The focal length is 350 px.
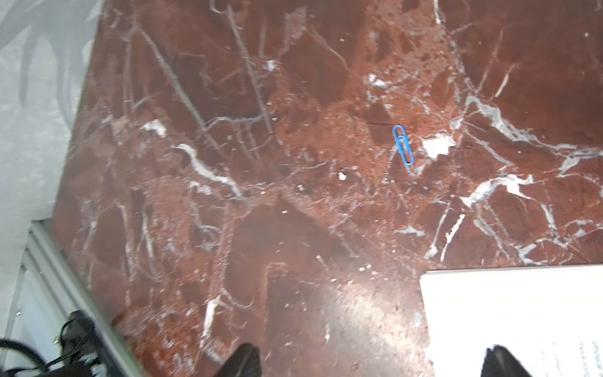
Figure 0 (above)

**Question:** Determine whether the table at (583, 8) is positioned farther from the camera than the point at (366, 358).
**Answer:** no

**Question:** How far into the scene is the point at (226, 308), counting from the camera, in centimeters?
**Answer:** From the lens, the point at (226, 308) is about 35.6 centimetres away.

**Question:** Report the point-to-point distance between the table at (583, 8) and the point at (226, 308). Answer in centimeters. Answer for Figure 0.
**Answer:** As the crow flies, the table at (583, 8) to the point at (226, 308) is 35.2 centimetres.

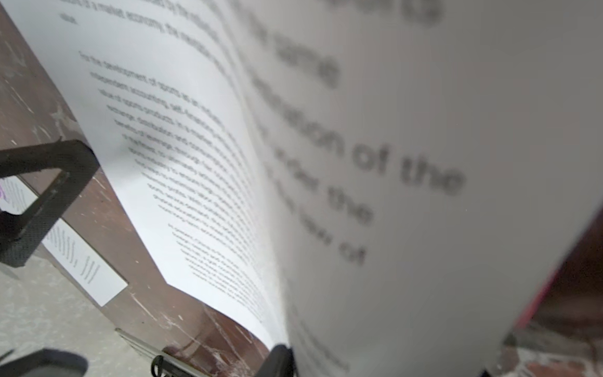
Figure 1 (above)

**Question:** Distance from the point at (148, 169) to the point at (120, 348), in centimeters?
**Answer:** The point at (148, 169) lies at a distance from the point at (120, 348) of about 78.9 centimetres.

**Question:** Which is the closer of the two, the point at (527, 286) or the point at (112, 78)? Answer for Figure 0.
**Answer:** Of the point at (527, 286) and the point at (112, 78), the shallower in depth is the point at (527, 286).

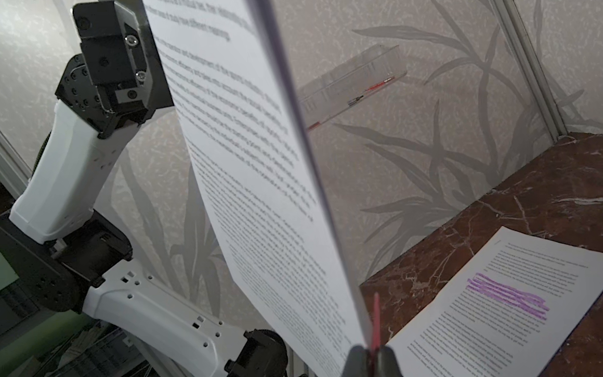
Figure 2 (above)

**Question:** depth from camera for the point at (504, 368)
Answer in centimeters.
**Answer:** From the lens, the point at (504, 368) is about 39.9 centimetres away.

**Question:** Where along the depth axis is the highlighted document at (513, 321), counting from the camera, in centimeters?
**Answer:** Along the camera's viewing axis, the highlighted document at (513, 321) is 43.9 centimetres out.

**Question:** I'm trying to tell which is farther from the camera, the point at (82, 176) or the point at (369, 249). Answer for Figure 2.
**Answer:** Measured from the camera, the farther of the point at (82, 176) and the point at (369, 249) is the point at (369, 249).

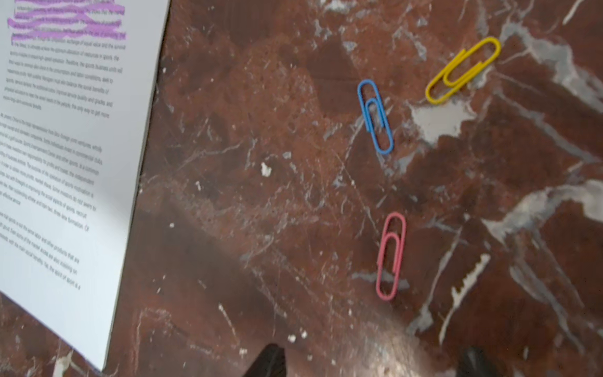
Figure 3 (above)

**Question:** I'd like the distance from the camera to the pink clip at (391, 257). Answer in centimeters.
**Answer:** The distance from the camera to the pink clip at (391, 257) is 12.5 centimetres.

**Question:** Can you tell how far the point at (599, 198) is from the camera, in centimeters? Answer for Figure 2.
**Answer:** Looking through the camera, the point at (599, 198) is about 50.2 centimetres away.

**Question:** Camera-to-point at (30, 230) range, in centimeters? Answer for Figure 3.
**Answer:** The estimated depth of the point at (30, 230) from the camera is 28.0 centimetres.

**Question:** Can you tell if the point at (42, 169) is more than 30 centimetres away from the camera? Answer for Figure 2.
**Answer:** yes

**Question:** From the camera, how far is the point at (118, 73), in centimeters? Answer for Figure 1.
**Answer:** The depth at the point at (118, 73) is 12.9 centimetres.

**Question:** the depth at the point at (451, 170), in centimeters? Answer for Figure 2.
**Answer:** In camera coordinates, the point at (451, 170) has a depth of 80.3 centimetres.

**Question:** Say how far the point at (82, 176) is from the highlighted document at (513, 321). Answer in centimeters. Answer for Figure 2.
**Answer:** The point at (82, 176) and the highlighted document at (513, 321) sit about 54.0 centimetres from each other.

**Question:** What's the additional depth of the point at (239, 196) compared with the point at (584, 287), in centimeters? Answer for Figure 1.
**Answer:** From the camera, the point at (239, 196) is more distant than the point at (584, 287) by 6.3 centimetres.

